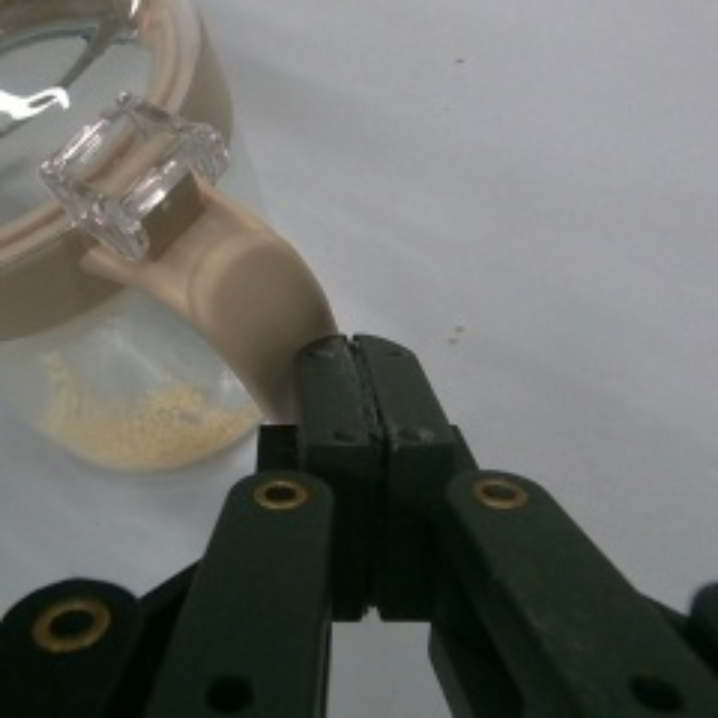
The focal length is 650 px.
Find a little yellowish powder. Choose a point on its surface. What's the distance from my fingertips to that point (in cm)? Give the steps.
Where the fingertips would meet: at (349, 396), depth: about 11.2 cm
Little yellowish powder: at (166, 432), depth: about 17.8 cm
Forward = object depth - fingertip depth = 17.8 - 11.2 = 6.6 cm
Right of the fingertips: about -4.5 cm
Down from the fingertips: about 1.4 cm
Total distance = sqrt(forward^2 + right^2 + down^2) = sqrt(6.6^2 + (-4.5)^2 + 1.4^2) = 8.1 cm
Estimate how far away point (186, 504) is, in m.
0.17
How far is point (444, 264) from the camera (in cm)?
18.5
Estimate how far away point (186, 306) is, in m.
0.09
